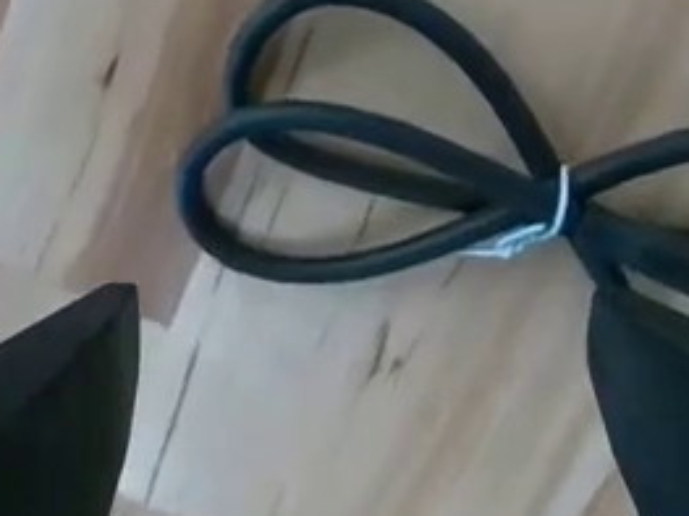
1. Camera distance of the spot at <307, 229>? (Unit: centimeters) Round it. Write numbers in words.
Fifteen centimetres.
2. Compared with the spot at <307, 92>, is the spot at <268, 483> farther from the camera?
Yes.
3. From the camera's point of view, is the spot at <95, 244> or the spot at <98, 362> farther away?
The spot at <95, 244>.
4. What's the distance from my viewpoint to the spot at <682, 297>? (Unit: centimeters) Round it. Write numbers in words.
Sixteen centimetres.
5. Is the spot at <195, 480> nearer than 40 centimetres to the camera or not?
Yes.
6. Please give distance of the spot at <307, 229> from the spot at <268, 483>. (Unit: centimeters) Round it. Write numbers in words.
Six centimetres.
